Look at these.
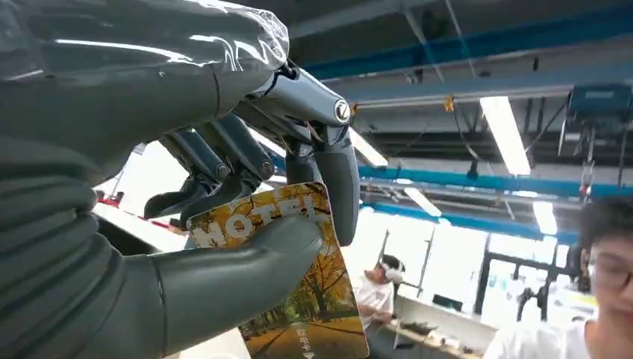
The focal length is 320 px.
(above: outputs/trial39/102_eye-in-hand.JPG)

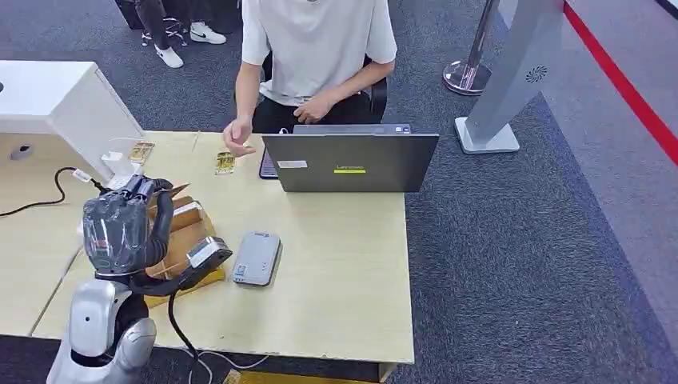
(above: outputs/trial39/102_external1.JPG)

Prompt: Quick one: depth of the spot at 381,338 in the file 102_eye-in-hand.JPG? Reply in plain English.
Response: I'd say 236 centimetres.

